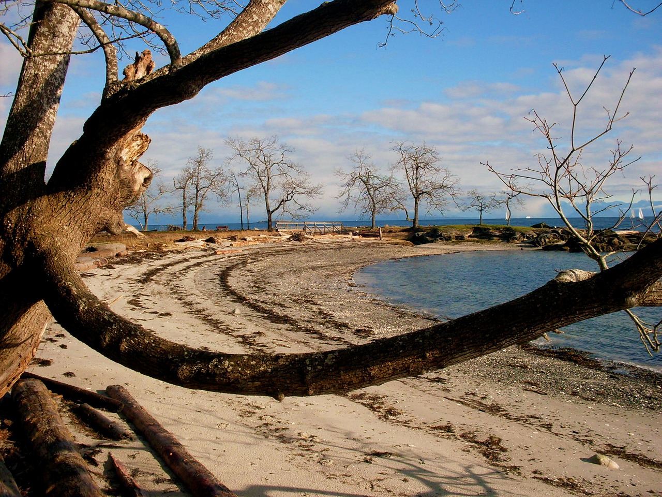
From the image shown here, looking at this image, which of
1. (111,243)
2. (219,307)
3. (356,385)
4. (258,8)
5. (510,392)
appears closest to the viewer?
(356,385)

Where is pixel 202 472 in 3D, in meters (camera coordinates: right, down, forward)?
(-0.92, 1.61, 3.22)

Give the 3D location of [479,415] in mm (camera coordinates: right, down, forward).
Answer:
(1871, 2105, 5641)

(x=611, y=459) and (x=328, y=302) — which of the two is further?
(x=328, y=302)

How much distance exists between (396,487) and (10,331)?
3118 mm

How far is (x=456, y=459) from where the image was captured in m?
4.20

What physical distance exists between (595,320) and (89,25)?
13868 millimetres

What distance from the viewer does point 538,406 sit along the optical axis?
6344 mm

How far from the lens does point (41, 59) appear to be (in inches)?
132

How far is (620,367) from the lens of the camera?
8.63 meters

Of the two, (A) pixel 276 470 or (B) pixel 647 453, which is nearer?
(A) pixel 276 470

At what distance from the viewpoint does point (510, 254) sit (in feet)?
125

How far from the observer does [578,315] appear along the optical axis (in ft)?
6.35

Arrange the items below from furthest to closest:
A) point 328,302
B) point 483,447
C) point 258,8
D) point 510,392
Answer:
point 328,302 → point 510,392 → point 483,447 → point 258,8

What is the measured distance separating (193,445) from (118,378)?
1918 mm

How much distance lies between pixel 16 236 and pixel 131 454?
1912mm

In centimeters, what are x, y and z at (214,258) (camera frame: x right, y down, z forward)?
(-638, 52, 2452)

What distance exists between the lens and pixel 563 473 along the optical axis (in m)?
4.21

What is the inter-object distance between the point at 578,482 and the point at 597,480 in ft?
0.83

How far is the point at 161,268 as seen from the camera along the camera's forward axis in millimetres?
18328

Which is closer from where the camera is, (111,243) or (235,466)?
(235,466)

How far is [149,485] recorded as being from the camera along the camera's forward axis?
3219 millimetres

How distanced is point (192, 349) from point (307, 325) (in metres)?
8.43
